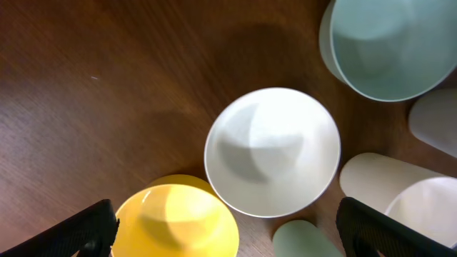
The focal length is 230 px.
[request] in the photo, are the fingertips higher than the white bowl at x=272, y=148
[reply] no
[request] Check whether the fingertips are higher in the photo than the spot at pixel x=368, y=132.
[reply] no
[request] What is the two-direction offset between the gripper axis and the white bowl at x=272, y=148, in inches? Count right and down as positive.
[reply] 1.8, 2.2
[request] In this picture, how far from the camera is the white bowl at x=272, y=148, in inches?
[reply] 9.8
